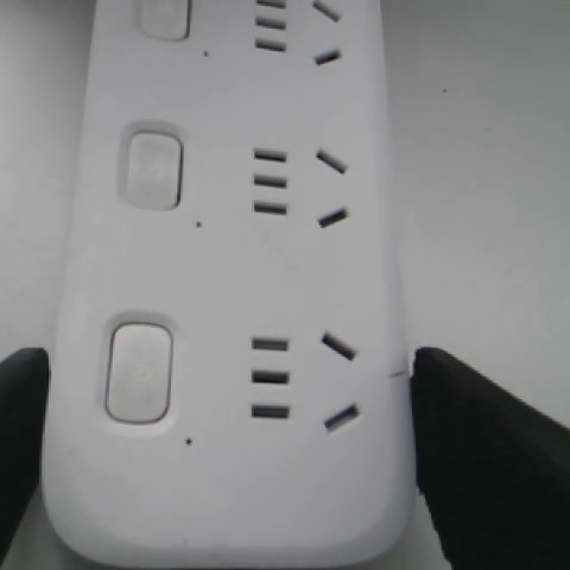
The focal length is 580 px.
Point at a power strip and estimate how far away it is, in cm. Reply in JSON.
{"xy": [227, 430], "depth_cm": 10.8}
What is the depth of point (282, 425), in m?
0.110
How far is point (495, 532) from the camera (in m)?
0.088
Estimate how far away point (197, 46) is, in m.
0.132
